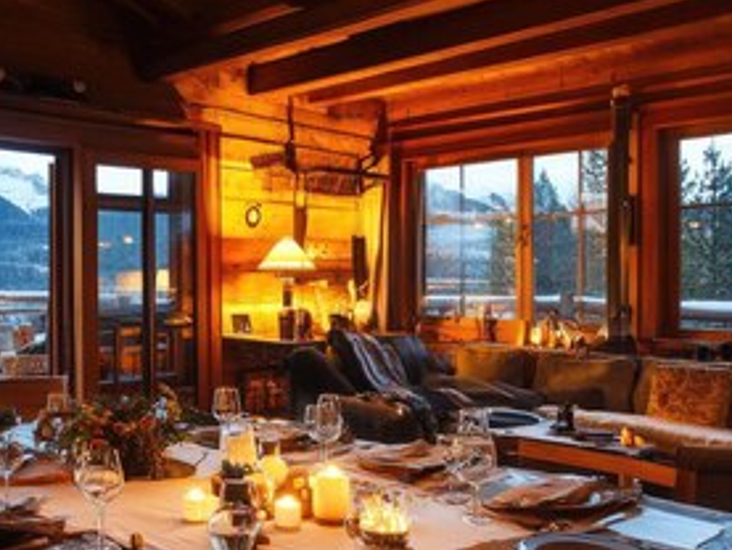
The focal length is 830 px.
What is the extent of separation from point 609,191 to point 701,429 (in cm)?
197

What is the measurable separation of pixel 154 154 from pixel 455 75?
2.08 metres

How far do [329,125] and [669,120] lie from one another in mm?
2442

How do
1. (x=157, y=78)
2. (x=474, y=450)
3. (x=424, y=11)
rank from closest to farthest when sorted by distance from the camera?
1. (x=474, y=450)
2. (x=424, y=11)
3. (x=157, y=78)

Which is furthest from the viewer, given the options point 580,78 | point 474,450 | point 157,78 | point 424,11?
point 580,78

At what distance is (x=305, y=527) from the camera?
66.0 inches

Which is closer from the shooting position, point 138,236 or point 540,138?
point 138,236

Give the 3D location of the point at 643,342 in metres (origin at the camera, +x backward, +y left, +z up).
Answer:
(-6.31, -1.86, -0.48)

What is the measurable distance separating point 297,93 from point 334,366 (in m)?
2.15

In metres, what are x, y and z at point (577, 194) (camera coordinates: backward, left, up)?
(-6.79, -1.53, 0.60)

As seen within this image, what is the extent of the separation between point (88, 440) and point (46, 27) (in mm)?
3778

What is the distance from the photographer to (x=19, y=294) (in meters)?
10.1

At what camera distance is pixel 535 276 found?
23.0ft

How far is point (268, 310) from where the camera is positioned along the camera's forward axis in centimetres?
636

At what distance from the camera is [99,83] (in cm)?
510

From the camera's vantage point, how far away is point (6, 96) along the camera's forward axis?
14.6 ft

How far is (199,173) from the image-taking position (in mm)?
5744

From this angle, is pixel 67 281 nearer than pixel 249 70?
Yes

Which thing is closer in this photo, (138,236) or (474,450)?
(474,450)

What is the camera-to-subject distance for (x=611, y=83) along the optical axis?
6375 mm

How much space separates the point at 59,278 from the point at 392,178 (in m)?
3.39

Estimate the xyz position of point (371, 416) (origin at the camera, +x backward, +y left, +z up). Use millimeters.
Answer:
(-4508, -12, -753)

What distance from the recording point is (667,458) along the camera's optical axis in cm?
389
